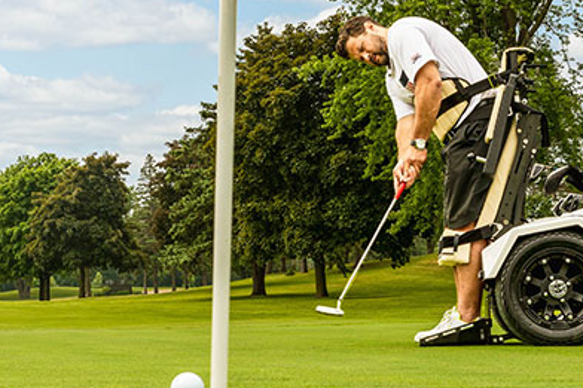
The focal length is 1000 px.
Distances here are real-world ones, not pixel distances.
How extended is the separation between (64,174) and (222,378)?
70.6 m

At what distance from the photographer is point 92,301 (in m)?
53.8

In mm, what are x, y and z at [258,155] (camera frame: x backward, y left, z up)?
(-41145, 1359, 1560)

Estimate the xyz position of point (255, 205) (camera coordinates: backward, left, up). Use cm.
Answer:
(-4152, 150, -50)

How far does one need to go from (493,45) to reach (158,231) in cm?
3567

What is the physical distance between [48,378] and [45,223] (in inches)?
2523

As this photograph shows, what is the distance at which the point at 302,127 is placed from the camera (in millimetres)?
41230

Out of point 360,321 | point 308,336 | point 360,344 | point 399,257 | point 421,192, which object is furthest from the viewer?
point 399,257

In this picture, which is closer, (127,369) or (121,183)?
(127,369)

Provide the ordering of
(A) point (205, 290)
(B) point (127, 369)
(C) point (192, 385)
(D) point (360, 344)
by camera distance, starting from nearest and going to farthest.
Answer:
1. (C) point (192, 385)
2. (B) point (127, 369)
3. (D) point (360, 344)
4. (A) point (205, 290)

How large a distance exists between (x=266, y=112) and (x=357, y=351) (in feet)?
109

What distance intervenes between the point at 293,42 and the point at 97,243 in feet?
98.8

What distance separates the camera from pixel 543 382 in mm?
5447

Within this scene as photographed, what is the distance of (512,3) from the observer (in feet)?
102

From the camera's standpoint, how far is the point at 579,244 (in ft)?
27.2

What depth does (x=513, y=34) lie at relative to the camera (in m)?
31.6

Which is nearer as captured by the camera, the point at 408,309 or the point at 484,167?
the point at 484,167

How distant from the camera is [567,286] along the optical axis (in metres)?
8.54

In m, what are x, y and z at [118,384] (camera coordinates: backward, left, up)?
(-5.80, 1.01, -1.11)

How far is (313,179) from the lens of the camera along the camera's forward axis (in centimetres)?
4042

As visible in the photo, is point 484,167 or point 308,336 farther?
point 308,336

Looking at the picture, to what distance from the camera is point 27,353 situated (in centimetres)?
981

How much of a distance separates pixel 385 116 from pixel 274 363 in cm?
2361
